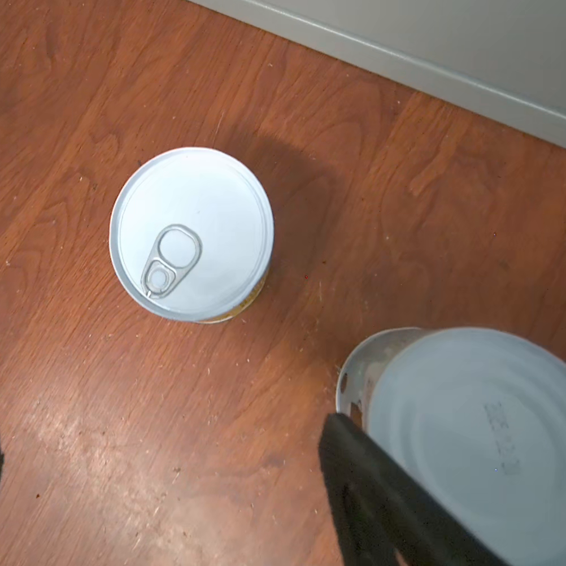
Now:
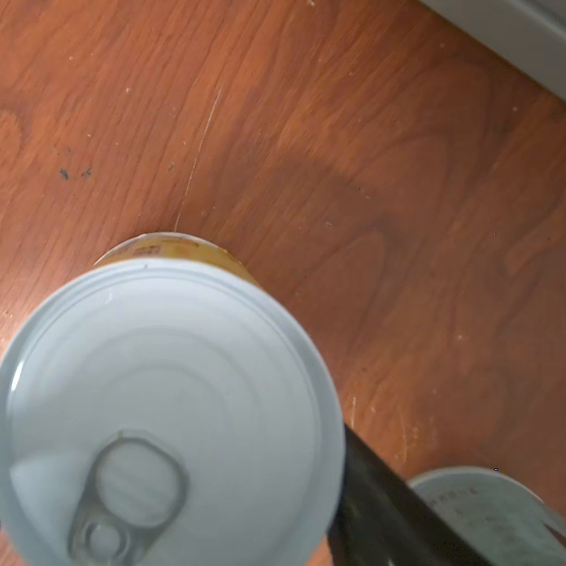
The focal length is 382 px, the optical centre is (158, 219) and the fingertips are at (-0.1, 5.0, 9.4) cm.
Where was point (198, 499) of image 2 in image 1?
[206, 256]
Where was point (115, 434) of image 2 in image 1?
[168, 226]
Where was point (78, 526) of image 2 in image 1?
[148, 270]
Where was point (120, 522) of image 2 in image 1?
[167, 268]
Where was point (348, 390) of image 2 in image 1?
[314, 276]
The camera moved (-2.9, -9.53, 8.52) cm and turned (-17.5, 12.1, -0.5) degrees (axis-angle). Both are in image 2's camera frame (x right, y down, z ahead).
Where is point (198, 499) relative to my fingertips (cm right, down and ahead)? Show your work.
In image 1: (206, 256)
Lens distortion: small
Without the rotation = (206, 256) rotated by (17.5, -12.1, 0.5) degrees = (125, 138)
Parallax in y = 138 - 499 = -361 px
Pixels from centre = 138 - 219 = -81 px
Depth = (focal length * move down - pixels from centre * move ahead) / parallax = (382 * (-9.53) - (-81) * 8.52) / (-361) = (-3640.46 - (-690.12)) / (-361) = -2950.34 / (-361) = 8.2 cm
Right of the camera: about 0.9 cm
Down from the camera: about 5.6 cm
From the fingertips = (right, down, depth) - fingertips = (0.9, 5.6, 8.2) - (-0.1, 5.0, 9.4) = (1.0, 0.6, -1.2) cm
Between the fingers? yes
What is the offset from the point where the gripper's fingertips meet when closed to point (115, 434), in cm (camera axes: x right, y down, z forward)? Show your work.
In image 1: (168, 226)
Lens distortion: small
Without the rotation = (168, 226) rotated by (17.5, -12.1, 0.5) degrees = (85, 105)
Parallax in y = 105 - 434 = -329 px
Pixels from centre = 105 - 219 = -114 px
Depth = (focal length * move down - pixels from centre * move ahead) / parallax = (382 * (-9.53) - (-114) * 8.52) / (-329) = (-3640.46 - (-971.28)) / (-329) = -2669.18 / (-329) = 8.1 cm
Right of the camera: about -0.9 cm
Down from the camera: about 4.3 cm
From the fingertips = (right, down, depth) - fingertips = (-0.9, 4.3, 8.1) - (-0.1, 5.0, 9.4) = (-0.8, -0.7, -1.3) cm
Between the fingers? maybe
